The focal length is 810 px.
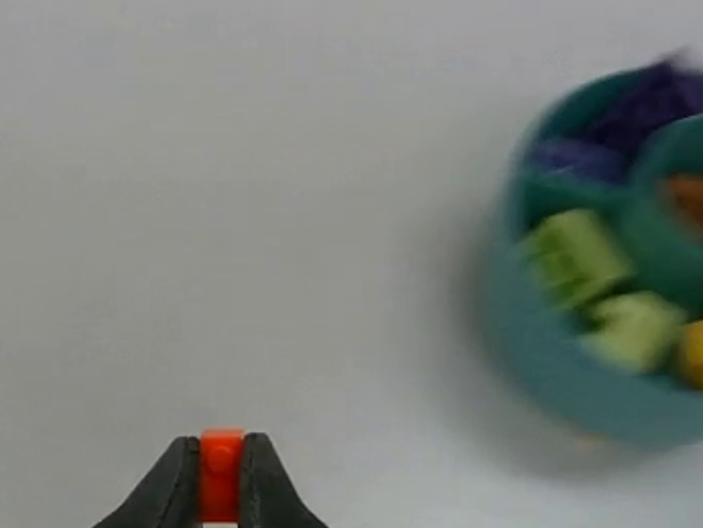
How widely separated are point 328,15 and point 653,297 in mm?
265

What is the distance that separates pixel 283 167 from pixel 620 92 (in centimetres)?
16.8

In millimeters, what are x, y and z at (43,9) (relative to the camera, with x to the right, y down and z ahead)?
(-184, -153, 477)

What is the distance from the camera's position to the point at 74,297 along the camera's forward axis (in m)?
0.393

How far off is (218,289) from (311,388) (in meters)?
0.070

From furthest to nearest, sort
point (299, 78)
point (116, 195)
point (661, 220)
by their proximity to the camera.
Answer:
point (299, 78) > point (116, 195) > point (661, 220)

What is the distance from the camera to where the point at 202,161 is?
1.428ft

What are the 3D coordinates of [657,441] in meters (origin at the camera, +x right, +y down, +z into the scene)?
(0.130, 0.076, 0.353)

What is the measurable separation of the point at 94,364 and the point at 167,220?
0.086 metres

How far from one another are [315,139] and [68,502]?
9.04 inches

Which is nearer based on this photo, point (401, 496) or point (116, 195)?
point (401, 496)

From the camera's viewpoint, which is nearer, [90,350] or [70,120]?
[90,350]

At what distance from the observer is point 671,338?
310 mm

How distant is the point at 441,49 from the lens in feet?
1.578

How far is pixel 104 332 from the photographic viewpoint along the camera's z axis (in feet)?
1.266

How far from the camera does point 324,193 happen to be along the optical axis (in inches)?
16.97

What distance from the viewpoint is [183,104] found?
1.481ft

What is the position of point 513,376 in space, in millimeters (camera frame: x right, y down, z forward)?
(76, 54, 392)

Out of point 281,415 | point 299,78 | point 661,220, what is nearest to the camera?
point 661,220

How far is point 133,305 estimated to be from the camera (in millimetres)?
394

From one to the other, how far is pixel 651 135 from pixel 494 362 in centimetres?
12.1

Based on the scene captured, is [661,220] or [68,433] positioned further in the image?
[68,433]

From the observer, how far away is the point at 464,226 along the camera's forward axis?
0.428 metres
